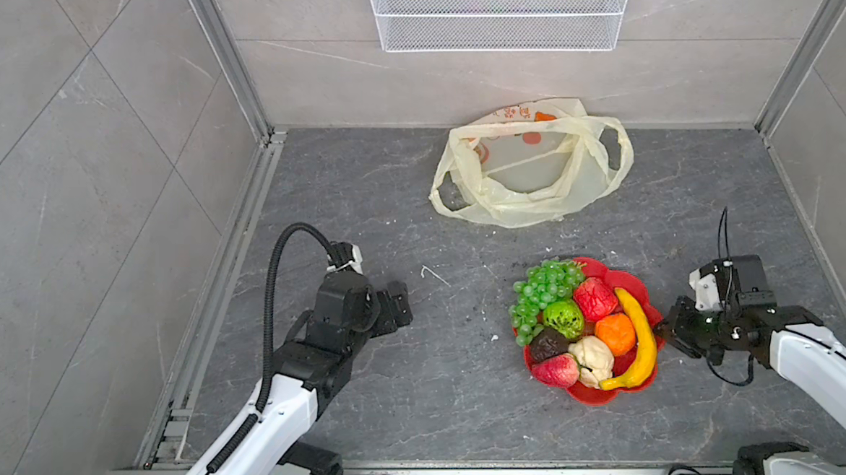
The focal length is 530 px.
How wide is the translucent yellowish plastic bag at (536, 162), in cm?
37.7
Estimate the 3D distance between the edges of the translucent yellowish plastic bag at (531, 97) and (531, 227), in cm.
30.1
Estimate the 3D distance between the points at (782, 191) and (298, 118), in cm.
112.3
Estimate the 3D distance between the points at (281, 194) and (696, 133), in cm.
94.0
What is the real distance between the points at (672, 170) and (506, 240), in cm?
41.0
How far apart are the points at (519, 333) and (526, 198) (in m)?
0.28
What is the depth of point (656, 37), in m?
1.07
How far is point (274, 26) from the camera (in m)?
1.06
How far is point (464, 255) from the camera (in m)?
1.02
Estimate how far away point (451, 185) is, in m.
1.11
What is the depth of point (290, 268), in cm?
99.9
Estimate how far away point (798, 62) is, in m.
1.10
